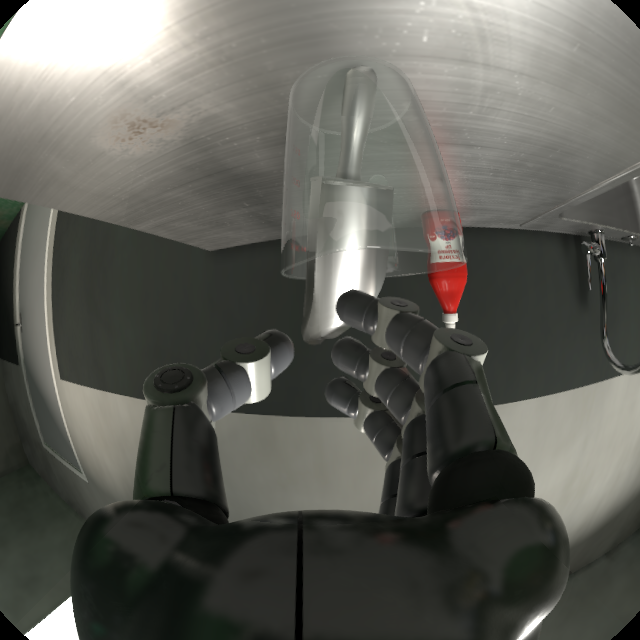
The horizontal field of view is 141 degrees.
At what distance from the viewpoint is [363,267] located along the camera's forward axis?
0.21 meters

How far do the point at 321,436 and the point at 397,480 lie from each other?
0.57 m

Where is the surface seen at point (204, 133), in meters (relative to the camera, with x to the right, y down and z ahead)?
(-0.105, -0.170, 0.179)

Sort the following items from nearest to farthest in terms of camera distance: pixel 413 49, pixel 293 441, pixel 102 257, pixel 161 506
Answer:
pixel 161 506
pixel 413 49
pixel 293 441
pixel 102 257

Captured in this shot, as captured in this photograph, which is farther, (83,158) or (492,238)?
(492,238)

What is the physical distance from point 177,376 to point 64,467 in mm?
2277

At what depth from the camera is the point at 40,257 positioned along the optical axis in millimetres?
902

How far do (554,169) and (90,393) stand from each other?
5.084 feet

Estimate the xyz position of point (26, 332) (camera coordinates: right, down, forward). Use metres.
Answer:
(-2.108, 0.090, 1.004)

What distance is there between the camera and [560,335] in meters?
0.48

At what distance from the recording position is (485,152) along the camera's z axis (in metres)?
0.21

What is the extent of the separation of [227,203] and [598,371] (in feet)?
3.44

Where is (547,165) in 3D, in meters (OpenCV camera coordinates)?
(0.290, -0.197, 0.199)

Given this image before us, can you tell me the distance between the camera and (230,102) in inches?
5.74

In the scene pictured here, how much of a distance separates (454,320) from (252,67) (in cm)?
46.6

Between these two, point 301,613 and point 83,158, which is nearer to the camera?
point 301,613

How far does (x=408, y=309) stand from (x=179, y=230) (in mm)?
476

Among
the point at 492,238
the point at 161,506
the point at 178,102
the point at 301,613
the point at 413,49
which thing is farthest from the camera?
the point at 492,238

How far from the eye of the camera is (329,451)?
619mm

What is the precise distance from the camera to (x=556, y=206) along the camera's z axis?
31.1 cm

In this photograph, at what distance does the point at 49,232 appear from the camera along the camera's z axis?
846 mm

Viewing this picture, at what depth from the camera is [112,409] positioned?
77.7 centimetres

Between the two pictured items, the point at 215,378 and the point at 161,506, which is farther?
the point at 215,378
